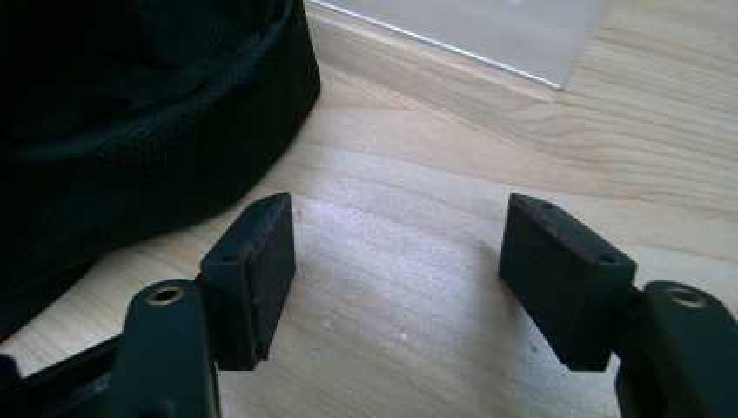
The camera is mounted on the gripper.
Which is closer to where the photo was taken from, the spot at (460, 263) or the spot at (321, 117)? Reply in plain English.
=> It's the spot at (460, 263).
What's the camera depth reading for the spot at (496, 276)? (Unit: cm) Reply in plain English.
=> Roughly 11 centimeters.
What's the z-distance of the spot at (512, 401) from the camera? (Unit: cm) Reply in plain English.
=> Around 10 centimeters.
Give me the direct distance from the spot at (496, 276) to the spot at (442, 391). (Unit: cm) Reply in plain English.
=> Approximately 4 centimeters.
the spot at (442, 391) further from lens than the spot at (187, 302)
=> Yes.
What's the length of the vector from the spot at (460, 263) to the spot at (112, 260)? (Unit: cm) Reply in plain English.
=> It comes to 10 centimeters.
